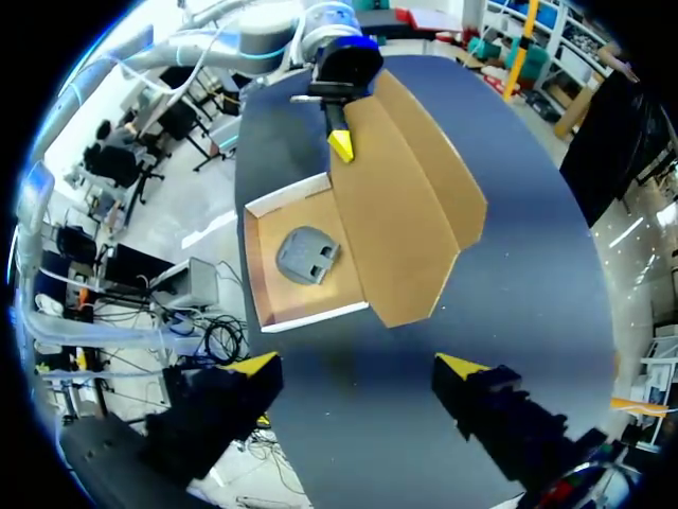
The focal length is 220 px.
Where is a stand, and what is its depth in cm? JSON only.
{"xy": [308, 255], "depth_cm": 30.2}
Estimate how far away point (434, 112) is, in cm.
36.7
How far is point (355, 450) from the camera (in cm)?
25.1
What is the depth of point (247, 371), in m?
0.076
